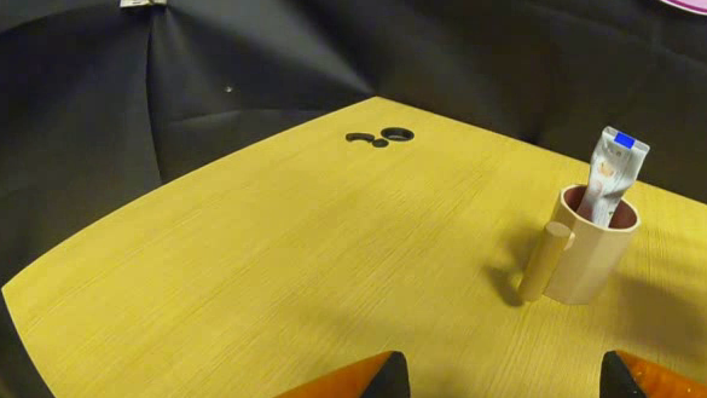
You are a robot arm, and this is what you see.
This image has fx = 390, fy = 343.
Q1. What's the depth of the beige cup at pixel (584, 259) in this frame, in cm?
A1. The camera is 27.1 cm from the beige cup at pixel (584, 259).

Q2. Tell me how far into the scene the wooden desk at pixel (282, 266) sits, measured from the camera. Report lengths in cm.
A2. It's about 35.8 cm away.

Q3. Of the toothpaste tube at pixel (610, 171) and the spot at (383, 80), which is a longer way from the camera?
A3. The spot at (383, 80) is farther.

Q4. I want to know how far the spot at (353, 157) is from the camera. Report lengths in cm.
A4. About 54.0 cm.

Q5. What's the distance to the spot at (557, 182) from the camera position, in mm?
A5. Roughly 489 mm from the viewpoint.

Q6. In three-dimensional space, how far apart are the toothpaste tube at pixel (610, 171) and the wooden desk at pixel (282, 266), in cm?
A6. About 31.2 cm apart.

